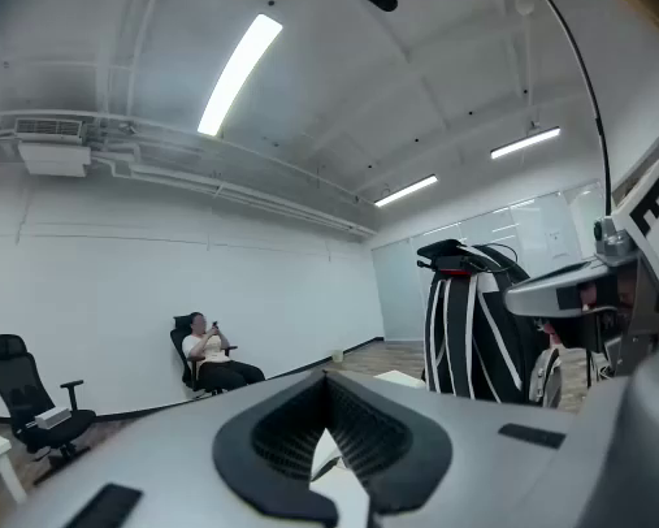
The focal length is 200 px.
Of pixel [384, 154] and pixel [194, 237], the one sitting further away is pixel [384, 154].
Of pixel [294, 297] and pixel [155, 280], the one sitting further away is pixel [294, 297].
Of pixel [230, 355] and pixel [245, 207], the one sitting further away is pixel [245, 207].
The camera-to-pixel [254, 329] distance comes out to two hundred fifty-eight centimetres.
